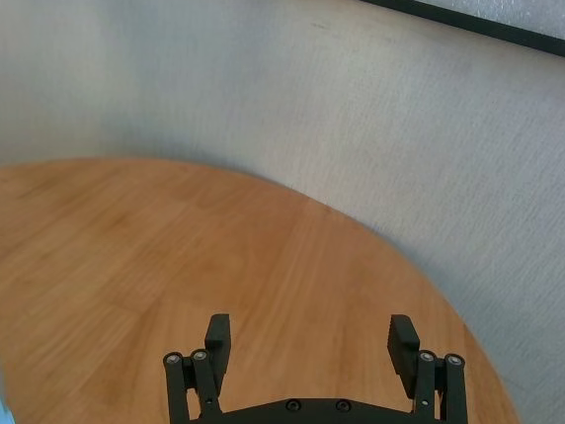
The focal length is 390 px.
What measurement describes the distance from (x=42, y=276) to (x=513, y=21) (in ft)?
1.474

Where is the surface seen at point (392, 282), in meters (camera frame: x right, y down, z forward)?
(0.116, 0.074, 0.409)

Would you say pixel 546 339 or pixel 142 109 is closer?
pixel 546 339

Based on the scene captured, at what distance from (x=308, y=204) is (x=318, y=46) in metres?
0.189

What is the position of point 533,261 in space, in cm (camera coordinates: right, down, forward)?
(27.0, 5.3, 41.2)

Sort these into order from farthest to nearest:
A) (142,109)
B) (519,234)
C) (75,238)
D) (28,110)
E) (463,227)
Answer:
1. (28,110)
2. (142,109)
3. (463,227)
4. (519,234)
5. (75,238)

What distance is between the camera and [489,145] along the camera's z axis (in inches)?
15.50

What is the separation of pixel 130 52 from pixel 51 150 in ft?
1.146

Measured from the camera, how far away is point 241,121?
1.769 ft

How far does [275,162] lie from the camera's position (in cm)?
53.7

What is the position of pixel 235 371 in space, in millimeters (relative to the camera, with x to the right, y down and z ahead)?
(-35, 117, 284)

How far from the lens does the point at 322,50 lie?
446 millimetres

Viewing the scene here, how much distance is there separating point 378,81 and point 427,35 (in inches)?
2.53

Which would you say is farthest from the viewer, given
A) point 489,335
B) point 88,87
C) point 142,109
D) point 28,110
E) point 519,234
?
point 28,110

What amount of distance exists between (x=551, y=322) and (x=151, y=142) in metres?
0.610

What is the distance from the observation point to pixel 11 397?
0.236m

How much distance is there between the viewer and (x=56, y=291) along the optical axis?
0.311 m

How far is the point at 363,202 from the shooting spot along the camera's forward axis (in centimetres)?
49.0

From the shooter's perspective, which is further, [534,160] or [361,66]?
[361,66]

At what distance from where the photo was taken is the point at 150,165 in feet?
1.683

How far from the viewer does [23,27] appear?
704mm

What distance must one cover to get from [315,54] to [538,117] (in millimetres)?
239

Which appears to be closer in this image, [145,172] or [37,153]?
[145,172]
